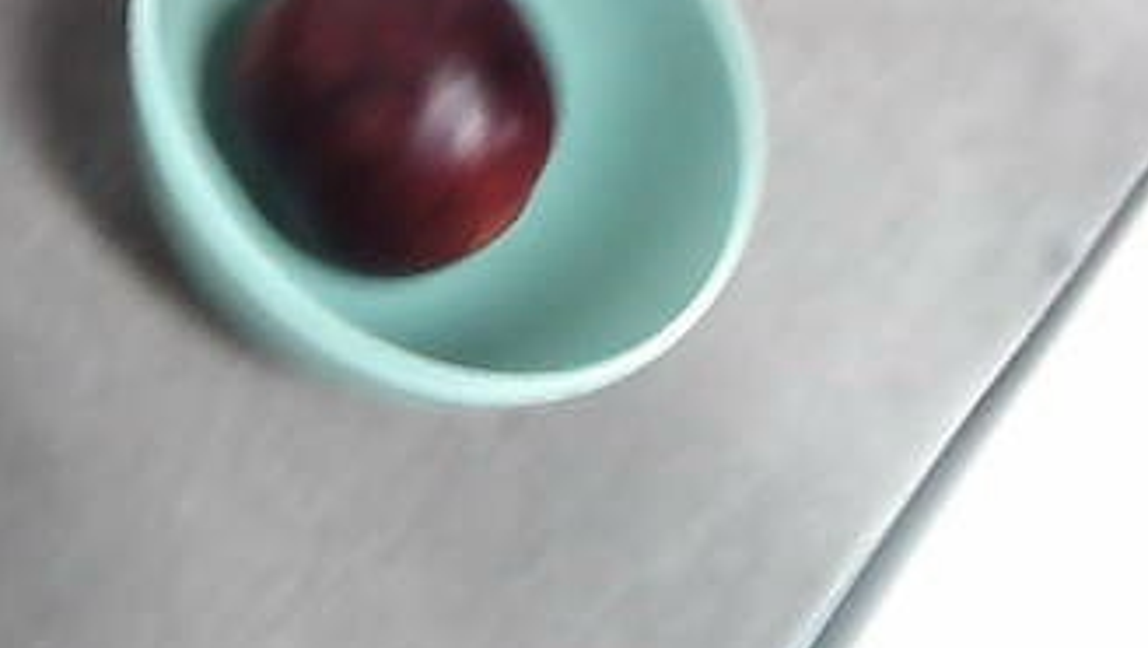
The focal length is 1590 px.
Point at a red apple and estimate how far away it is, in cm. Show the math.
Location: (393, 68)
Edge pixels: (271, 170), (534, 38)
Size in pixels = sqrt((534 - 271)**2 + (170 - 38)**2) = 294 px
Real size ~ 5.4 cm
Distance = focal length * real size / size in pixels = 1590 * 5.4 / 294 = 29.2 cm
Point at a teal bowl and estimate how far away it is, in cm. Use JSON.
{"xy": [624, 243], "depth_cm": 32.4}
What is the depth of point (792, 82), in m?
0.39
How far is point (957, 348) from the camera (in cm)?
39.1
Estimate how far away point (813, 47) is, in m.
0.40
